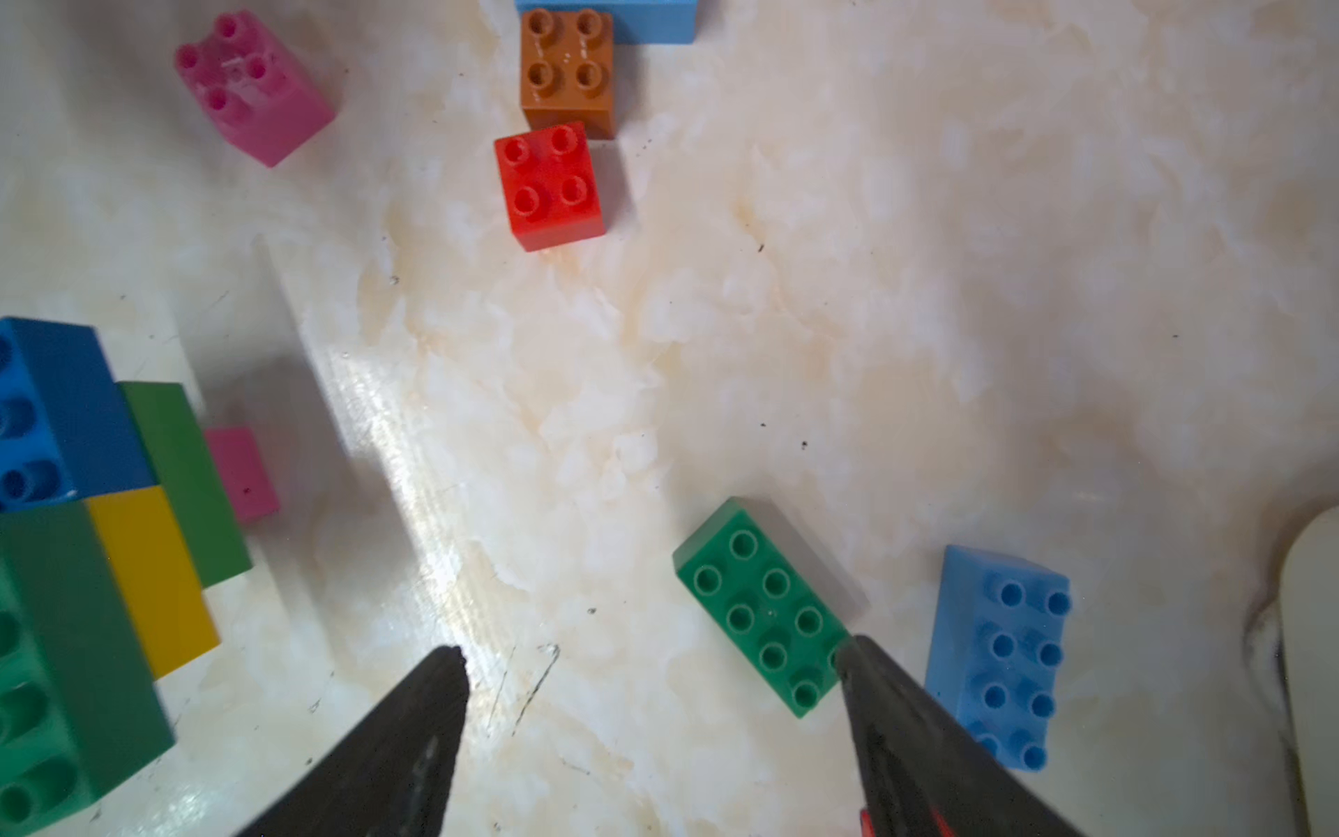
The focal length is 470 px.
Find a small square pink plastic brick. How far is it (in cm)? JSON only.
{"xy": [248, 82], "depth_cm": 15.6}
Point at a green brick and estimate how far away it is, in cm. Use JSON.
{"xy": [732, 568], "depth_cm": 16.2}
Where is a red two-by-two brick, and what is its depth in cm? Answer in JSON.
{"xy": [546, 169], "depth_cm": 16.3}
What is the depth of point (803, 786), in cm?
18.1
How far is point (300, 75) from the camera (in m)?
0.167
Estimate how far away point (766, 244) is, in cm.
18.4
